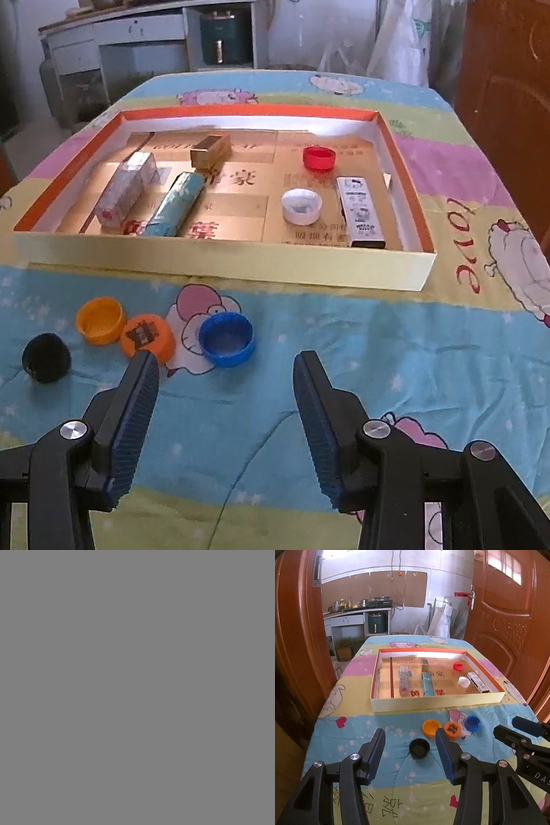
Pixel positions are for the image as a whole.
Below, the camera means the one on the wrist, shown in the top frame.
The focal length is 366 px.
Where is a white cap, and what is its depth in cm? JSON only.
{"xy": [300, 204], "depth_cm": 26.6}
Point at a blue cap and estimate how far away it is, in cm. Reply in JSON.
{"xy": [227, 337], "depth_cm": 19.8}
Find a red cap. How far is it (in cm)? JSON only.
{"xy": [319, 158], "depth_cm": 30.3}
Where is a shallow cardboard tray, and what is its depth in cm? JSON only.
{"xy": [224, 267], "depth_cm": 22.9}
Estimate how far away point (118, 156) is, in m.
0.371
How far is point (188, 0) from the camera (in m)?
1.331
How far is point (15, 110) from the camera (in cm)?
240.1
